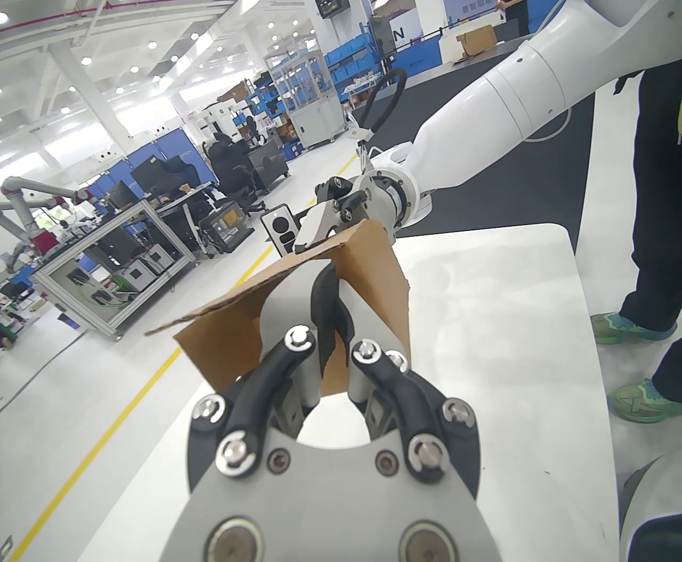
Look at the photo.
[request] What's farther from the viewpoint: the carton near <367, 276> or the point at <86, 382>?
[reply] The point at <86, 382> is further away.
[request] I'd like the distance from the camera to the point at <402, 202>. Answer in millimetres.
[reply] Estimated at 272 millimetres.
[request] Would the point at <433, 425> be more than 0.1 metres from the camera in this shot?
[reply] no
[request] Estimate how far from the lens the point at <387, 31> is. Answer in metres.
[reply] It's 5.08 metres away.
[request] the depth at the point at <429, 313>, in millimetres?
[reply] That's 403 millimetres.
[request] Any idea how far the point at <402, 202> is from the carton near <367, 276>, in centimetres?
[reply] I get 17 centimetres.
